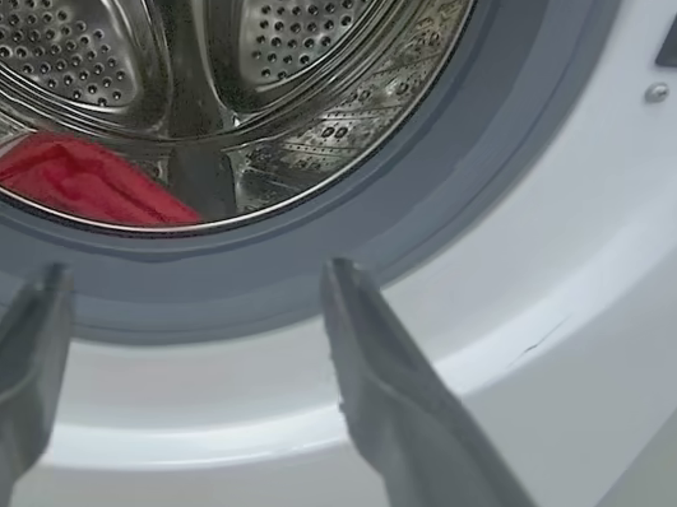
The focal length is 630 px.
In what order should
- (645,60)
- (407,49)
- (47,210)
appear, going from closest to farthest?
(645,60) → (47,210) → (407,49)

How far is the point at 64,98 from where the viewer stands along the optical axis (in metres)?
0.60

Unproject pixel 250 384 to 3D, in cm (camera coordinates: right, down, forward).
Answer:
(-4.9, 7.3, 34.8)

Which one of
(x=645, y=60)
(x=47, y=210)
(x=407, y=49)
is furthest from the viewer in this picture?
(x=407, y=49)

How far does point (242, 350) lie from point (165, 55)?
1.238ft

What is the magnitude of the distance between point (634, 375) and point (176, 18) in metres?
0.47

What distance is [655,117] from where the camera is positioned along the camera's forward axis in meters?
0.29

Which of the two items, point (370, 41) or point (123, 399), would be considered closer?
point (123, 399)

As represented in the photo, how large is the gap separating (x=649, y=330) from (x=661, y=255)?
0.165 ft

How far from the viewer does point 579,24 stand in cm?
25.3

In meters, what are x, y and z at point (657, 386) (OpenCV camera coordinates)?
(0.172, 0.073, 0.385)

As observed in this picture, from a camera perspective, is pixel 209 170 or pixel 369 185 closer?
pixel 369 185

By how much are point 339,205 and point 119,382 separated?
15.3 cm

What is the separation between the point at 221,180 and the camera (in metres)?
0.61

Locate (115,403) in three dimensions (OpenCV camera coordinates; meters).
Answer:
(-0.123, 0.084, 0.336)

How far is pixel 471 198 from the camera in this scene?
0.957 feet

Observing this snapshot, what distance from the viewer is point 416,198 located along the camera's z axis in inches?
11.96

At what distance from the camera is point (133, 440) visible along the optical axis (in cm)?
34.8

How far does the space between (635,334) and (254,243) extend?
0.20 m

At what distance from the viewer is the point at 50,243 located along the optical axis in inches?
12.68

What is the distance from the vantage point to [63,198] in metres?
0.40

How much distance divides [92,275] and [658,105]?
26.9 centimetres

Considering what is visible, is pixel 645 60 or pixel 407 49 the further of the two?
pixel 407 49
